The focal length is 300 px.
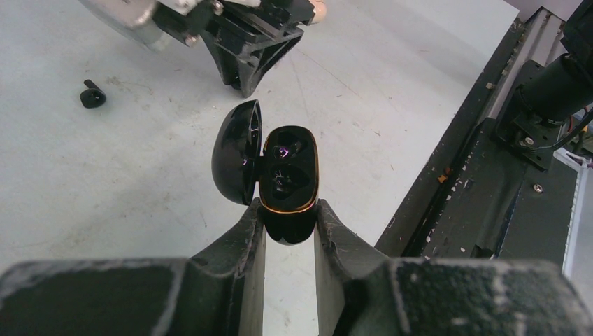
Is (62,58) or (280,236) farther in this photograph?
(62,58)

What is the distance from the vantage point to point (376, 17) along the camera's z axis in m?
0.416

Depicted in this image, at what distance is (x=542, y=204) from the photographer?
30.8 cm

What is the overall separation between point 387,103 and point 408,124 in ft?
0.110

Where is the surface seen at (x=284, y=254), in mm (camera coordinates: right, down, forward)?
(-10, 65, 228)

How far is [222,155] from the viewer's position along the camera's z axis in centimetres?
10.8

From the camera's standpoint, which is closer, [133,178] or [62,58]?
[133,178]

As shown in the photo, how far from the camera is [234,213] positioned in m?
0.234

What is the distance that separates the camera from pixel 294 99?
306 millimetres

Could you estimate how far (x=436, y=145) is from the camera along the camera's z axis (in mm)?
322

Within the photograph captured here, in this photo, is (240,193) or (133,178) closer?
(240,193)

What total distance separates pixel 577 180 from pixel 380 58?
0.875 feet

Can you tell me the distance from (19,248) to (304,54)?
0.299 m

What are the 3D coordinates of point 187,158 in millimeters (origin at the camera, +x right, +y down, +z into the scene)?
(-91, -8, 247)

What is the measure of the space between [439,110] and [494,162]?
8.2cm

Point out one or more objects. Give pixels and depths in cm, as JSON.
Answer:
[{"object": "black charging case", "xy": [288, 176], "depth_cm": 11.8}, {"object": "black base rail", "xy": [489, 161], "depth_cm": 32.5}]

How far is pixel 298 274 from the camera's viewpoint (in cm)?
22.3

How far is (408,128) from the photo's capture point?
1.066ft
